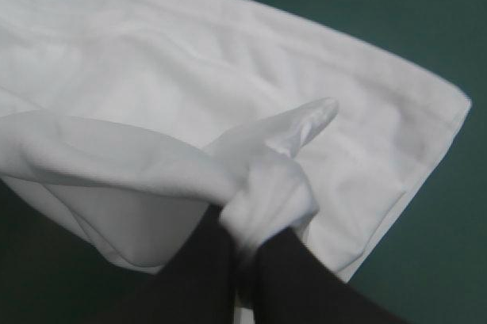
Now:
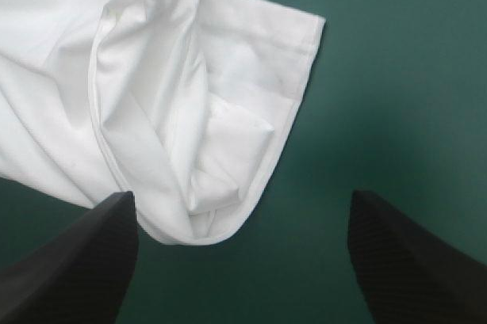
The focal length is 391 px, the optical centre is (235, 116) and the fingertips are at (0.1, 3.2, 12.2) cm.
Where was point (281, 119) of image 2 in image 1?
[411, 183]
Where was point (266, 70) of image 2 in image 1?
[410, 134]
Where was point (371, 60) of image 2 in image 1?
out of view
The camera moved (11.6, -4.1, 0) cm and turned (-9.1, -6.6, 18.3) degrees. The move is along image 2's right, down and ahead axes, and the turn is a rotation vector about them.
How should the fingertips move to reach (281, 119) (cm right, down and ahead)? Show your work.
Same point in image 1: (411, 183)
Lens distortion: small
Without the rotation = (411, 183) rotated by (9.1, 6.6, -18.3) degrees = (470, 54)
Parallax in x = 470 − 281 = 189 px
Pixels from centre = 470 − 235 = 235 px
Depth = (focal length × move right − pixels from centre × move ahead) ÷ parallax = (391 × 11.6 − 235 × 0) ÷ 189 = (4535.6 − 0) ÷ 189 = 4535.6 ÷ 189 = 24.0 cm
Right of the camera = (x − centre x) × depth ÷ focal length = (281 − 235) × 24.0 ÷ 391 = 2.8 cm
Down from the camera = (y − centre y) × depth ÷ focal length = (119 − 116) × 24.0 ÷ 391 = 0.2 cm
Offset = (right, down, depth) − fingertips = (2.8, 0.2, 24.0) − (0.1, 3.2, 12.2) = (2.7, -3.0, 11.8) cm
Would closing now pinch that exact spot? no
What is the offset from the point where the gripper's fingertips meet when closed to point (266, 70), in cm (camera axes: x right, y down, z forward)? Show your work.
Same point in image 1: (410, 134)
Lens distortion: small
Without the rotation = (410, 134) rotated by (9.1, 6.6, -18.3) degrees = (456, 4)
Parallax in x = 456 − 266 = 190 px
Pixels from centre = 456 − 235 = 221 px
Depth = (focal length × move right − pixels from centre × move ahead) ÷ parallax = (391 × 11.6 − 221 × 0) ÷ 190 = (4535.6 − 0) ÷ 190 = 4535.6 ÷ 190 = 23.9 cm
Right of the camera = (x − centre x) × depth ÷ focal length = (266 − 235) × 23.9 ÷ 391 = 1.9 cm
Down from the camera = (y − centre y) × depth ÷ focal length = (70 − 116) × 23.9 ÷ 391 = -2.8 cm
Offset = (right, down, depth) − fingertips = (1.9, -2.8, 23.9) − (0.1, 3.2, 12.2) = (1.8, -6.0, 11.7) cm
Would closing now pinch that exact spot? no
